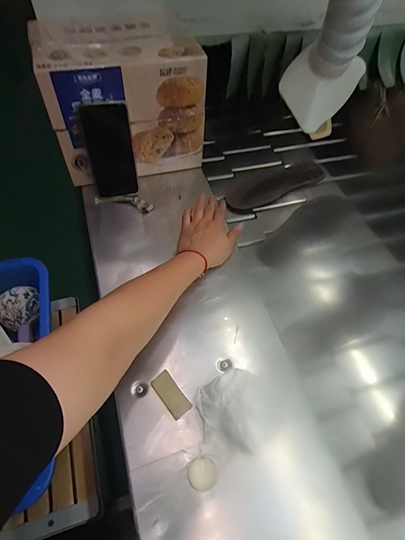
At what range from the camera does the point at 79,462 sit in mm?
508

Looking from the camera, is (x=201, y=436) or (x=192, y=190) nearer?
(x=201, y=436)

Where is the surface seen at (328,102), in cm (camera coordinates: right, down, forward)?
(25.6, -33.9, 66.1)

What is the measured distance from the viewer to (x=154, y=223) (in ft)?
1.994

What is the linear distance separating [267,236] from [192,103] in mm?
282

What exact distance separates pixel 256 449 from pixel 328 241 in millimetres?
414

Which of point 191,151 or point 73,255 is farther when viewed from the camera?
point 73,255

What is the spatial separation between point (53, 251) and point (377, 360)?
0.750 metres

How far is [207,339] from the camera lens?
1.588ft

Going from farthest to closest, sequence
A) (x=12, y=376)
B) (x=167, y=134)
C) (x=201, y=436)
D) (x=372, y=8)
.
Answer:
(x=167, y=134) → (x=372, y=8) → (x=201, y=436) → (x=12, y=376)

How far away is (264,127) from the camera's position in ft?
2.842

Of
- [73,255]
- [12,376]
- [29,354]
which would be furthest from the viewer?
[73,255]

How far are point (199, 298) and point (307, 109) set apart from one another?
44.5 cm

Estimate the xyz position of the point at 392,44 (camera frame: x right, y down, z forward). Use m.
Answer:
(0.465, -0.551, 0.796)

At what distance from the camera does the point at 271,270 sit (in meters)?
0.613

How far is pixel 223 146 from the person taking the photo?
2.850 feet

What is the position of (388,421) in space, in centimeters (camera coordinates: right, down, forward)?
(27.5, 22.4, 48.3)

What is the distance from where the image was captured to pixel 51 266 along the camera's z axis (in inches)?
33.14

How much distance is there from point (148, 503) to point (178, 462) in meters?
0.051

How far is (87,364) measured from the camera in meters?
0.306

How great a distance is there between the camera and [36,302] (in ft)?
1.961

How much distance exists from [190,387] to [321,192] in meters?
0.531

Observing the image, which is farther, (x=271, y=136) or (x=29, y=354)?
(x=271, y=136)
